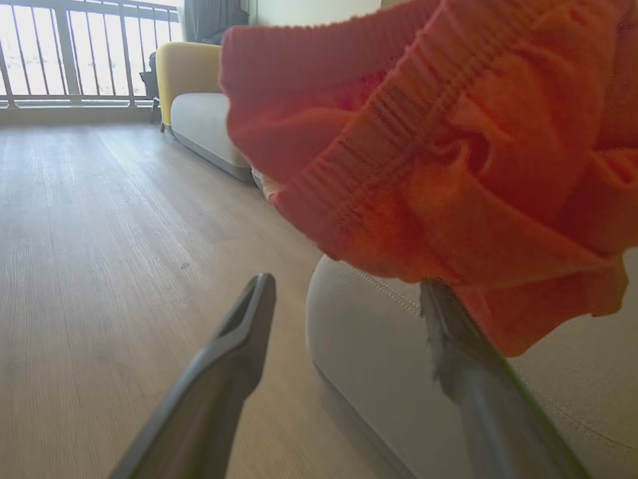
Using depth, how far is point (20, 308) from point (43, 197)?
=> 0.87 meters
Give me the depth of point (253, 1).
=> 3.23 meters
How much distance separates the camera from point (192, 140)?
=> 2.34 meters
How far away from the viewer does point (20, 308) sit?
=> 1.00 meters
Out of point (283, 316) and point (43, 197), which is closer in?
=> Point (283, 316)
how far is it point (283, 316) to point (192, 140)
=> 1.68 meters
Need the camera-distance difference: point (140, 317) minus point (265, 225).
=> -0.55 meters
